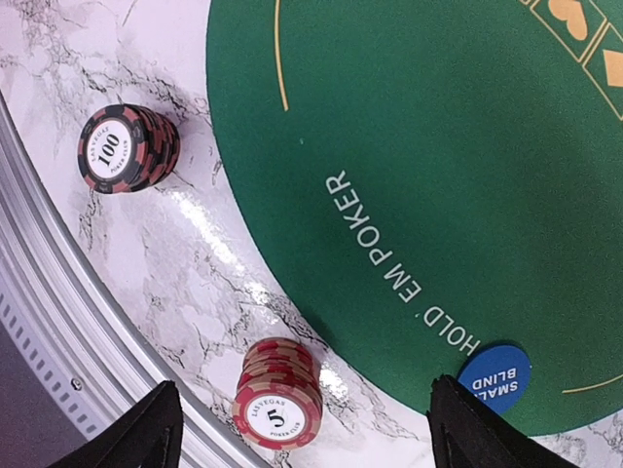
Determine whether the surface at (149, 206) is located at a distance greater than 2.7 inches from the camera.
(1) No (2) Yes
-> 2
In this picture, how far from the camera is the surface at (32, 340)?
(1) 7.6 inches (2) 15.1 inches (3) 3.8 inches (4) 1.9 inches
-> 1
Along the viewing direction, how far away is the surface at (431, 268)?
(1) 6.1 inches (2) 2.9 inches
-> 1
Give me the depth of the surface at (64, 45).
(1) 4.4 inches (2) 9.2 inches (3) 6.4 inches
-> 3
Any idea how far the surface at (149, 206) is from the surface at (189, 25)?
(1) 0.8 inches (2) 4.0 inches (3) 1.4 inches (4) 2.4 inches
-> 2
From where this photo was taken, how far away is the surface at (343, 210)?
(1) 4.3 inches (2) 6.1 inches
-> 2
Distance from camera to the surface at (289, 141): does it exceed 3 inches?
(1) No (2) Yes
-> 2
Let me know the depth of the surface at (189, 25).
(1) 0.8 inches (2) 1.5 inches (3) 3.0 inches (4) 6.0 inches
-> 4
